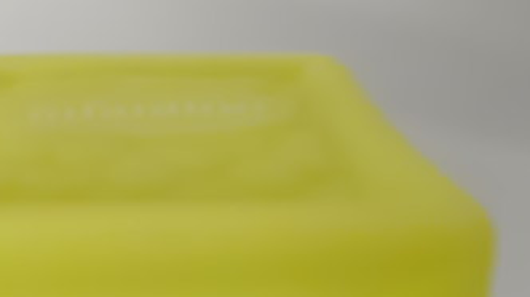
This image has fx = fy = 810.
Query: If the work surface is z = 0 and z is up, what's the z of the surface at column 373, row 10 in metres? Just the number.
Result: 0.000
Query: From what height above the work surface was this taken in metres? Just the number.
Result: 0.355
